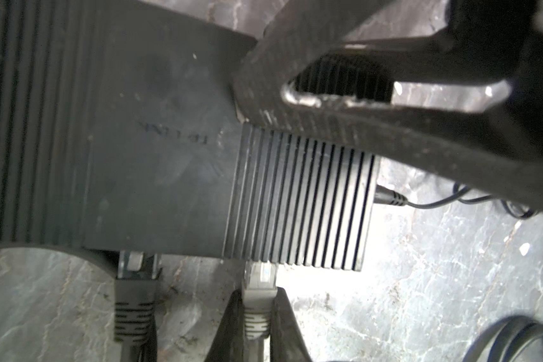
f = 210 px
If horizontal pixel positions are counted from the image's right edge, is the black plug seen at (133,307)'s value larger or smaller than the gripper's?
Larger
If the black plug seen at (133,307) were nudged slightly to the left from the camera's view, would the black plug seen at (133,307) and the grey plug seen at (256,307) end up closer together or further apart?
Further apart
